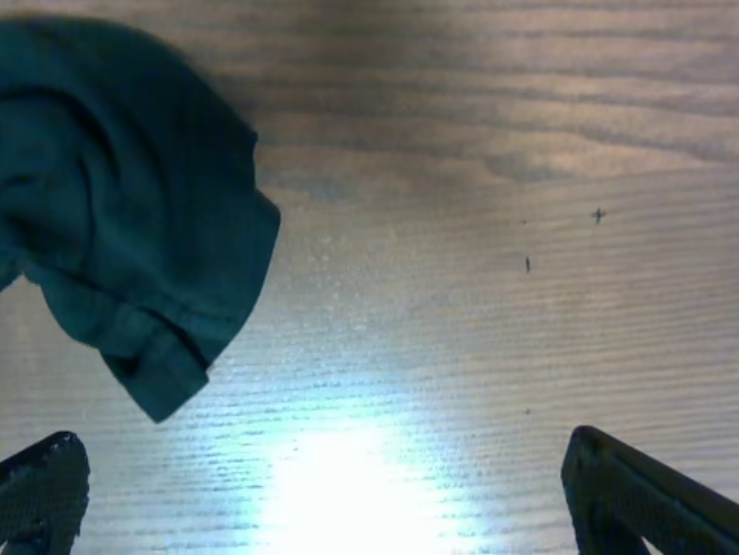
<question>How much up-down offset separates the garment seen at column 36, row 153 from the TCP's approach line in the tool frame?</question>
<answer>Up: 34 millimetres.</answer>
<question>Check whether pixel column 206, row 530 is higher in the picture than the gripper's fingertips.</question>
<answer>No.</answer>
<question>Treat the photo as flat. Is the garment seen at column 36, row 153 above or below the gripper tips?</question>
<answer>Above.</answer>
